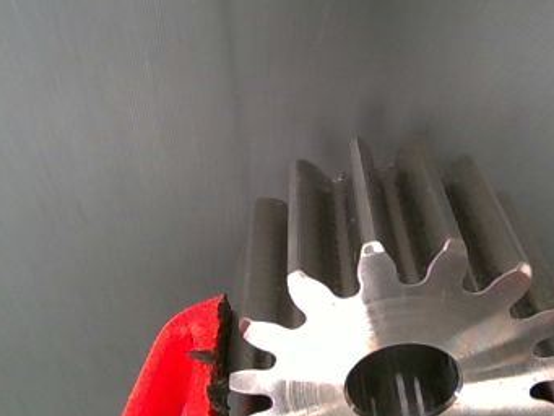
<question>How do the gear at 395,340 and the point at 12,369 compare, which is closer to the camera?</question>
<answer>Looks like the gear at 395,340.</answer>
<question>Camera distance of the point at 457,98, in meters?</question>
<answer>About 0.130 meters.</answer>
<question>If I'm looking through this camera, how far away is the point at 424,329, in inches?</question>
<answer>It's about 3.2 inches away.</answer>
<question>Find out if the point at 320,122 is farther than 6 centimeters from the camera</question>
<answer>Yes</answer>
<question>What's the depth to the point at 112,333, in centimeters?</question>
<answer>About 16.0 centimeters from the camera.</answer>
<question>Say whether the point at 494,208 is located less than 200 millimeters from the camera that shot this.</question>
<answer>Yes</answer>
